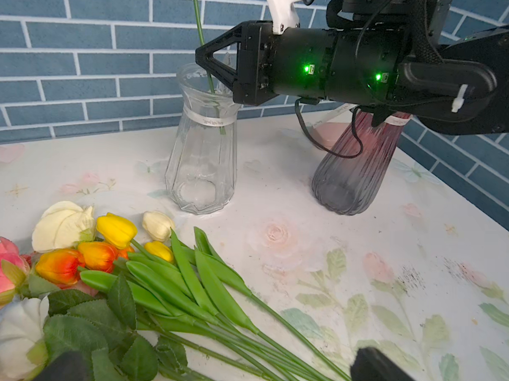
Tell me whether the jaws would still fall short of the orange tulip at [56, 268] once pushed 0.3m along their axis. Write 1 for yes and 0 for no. 0
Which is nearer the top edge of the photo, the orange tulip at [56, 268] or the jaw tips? The orange tulip at [56, 268] is closer to the top edge than the jaw tips.
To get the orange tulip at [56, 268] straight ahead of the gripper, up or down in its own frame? Move the gripper down.
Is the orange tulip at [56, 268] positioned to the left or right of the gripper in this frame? Going by the photo, left.
